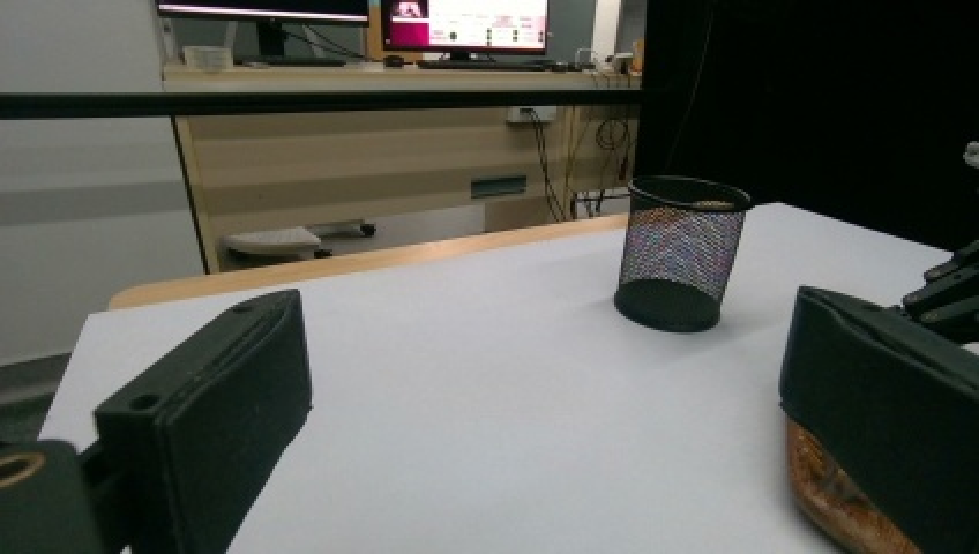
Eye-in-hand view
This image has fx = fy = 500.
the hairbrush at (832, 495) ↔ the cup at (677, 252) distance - 17.7 centimeters
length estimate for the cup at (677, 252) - 12.5 centimeters
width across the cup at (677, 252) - 7.6 centimeters
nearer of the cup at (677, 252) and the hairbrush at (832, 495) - The hairbrush
